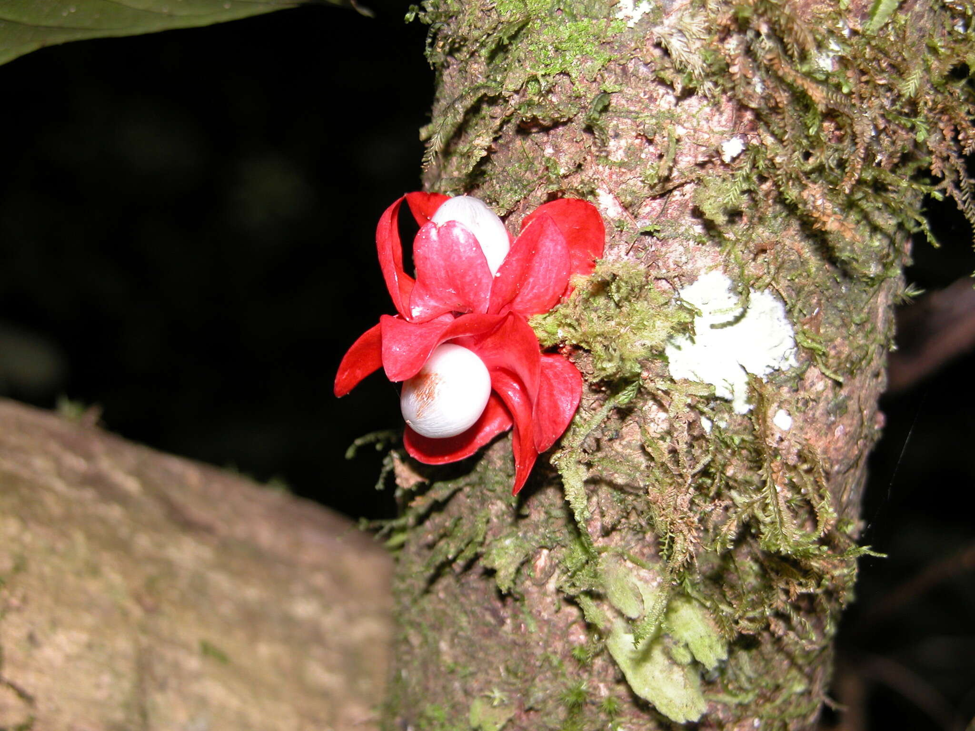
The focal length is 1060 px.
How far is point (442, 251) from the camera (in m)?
0.145
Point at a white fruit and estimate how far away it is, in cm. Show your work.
Pixel: (445, 393)
Edge pixels: (414, 431), (476, 356)
Size in pixels = √((476 − 414)² + (431 − 356)²) = 97 px
True size ≈ 1.3 cm
Distance = focal length × true size ÷ size in pixels = 1060 × 1.3 ÷ 97 = 14.2 cm
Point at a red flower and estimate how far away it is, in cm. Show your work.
Pixel: (479, 321)
Edge pixels: (452, 459), (496, 216)
Size in pixels = √((496 − 452)² + (459 − 216)²) = 247 px
True size ≈ 3.5 cm
Distance = focal length × true size ÷ size in pixels = 1060 × 3.5 ÷ 247 = 15.0 cm
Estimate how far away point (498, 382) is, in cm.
15.2
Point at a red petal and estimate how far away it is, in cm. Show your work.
Pixel: (426, 338)
Edge pixels: (383, 354), (498, 315)
Size in pixels = √((498 − 383)² + (354 − 315)²) = 121 px
True size ≈ 1.7 cm
Distance = focal length × true size ÷ size in pixels = 1060 × 1.7 ÷ 121 = 14.9 cm
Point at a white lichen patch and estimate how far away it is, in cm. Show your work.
Pixel: (731, 339)
Edge pixels: (681, 296), (795, 366)
Size in pixels = √((795 − 681)² + (366 − 296)²) = 134 px
True size ≈ 1.9 cm
Distance = focal length × true size ÷ size in pixels = 1060 × 1.9 ÷ 134 = 15.0 cm
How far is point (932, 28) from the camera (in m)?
0.145
